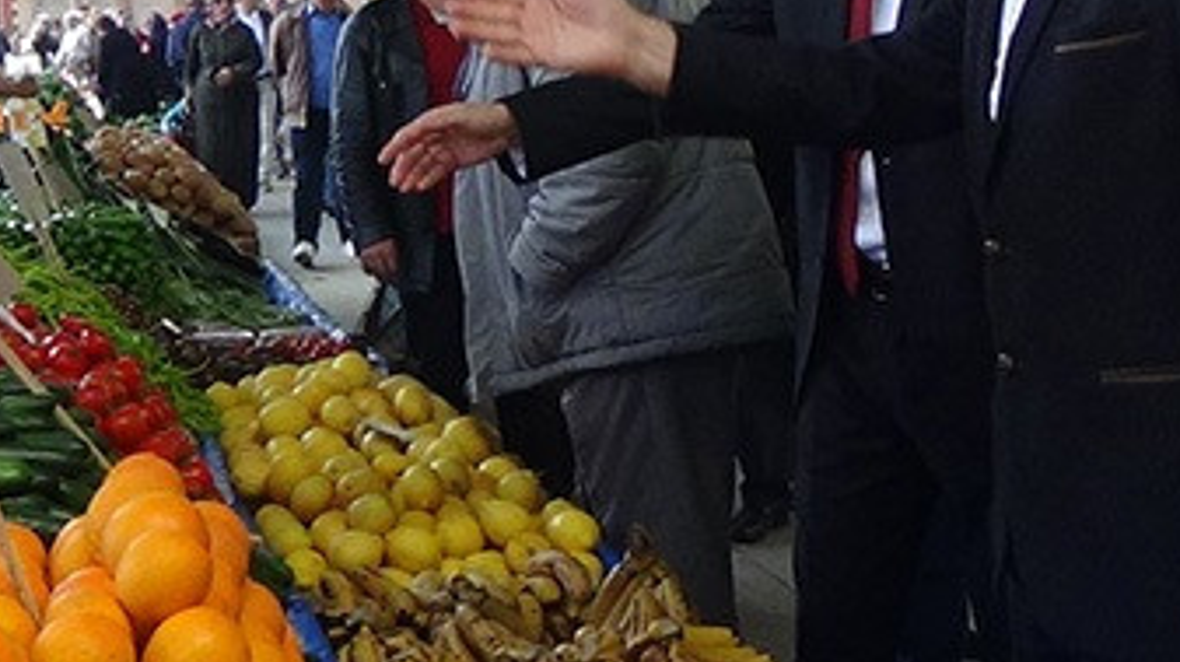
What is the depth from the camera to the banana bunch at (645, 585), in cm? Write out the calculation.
Edge pixels: (581, 617), (695, 617)
Real size across the view ≈ 17.4 cm
Apparent size = 695 − 581 = 114 px
Focal length ≈ 1780 px
Distance from the camera = focal length × real size / apparent size = 1780 × 17.4 / 114 = 271.7 cm
